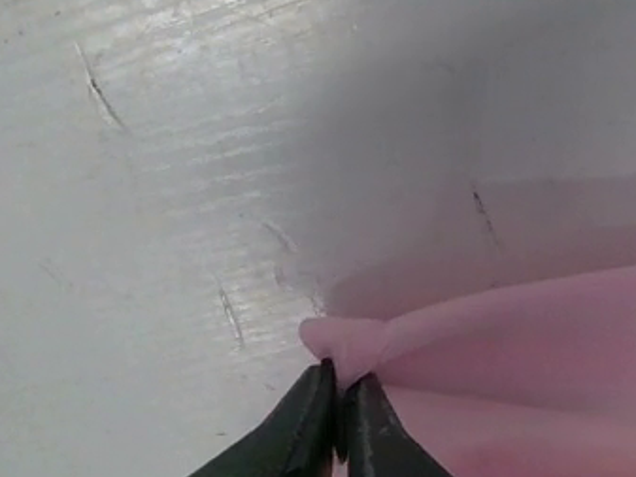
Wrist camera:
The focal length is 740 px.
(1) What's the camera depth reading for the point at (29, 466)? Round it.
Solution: 20cm
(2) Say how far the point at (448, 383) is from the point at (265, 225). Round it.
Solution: 6cm
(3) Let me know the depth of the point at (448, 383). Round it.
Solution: 17cm
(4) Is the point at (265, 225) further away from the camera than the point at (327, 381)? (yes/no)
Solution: yes
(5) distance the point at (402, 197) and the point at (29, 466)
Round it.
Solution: 13cm
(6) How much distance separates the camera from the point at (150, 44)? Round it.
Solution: 16cm
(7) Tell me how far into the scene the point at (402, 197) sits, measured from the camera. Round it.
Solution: 17cm
